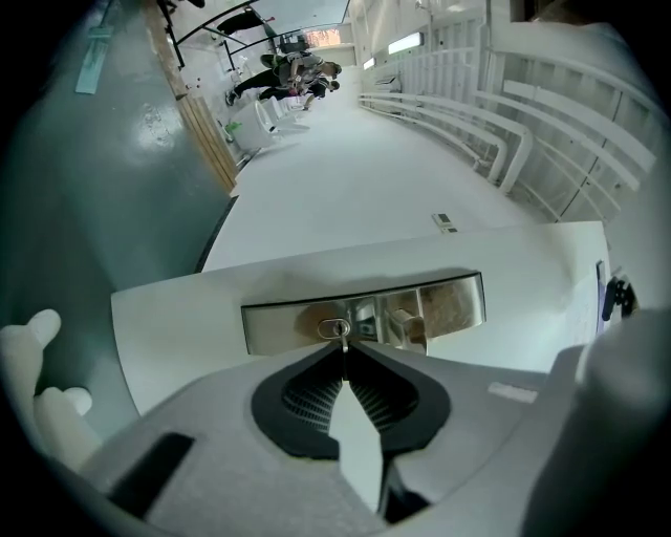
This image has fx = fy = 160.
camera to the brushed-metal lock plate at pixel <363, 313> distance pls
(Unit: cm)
~18.5 centimetres
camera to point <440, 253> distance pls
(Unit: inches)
~8.0 inches
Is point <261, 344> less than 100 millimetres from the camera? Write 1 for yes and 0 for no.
0
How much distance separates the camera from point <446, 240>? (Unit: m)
~0.210 metres
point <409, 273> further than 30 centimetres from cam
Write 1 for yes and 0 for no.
0
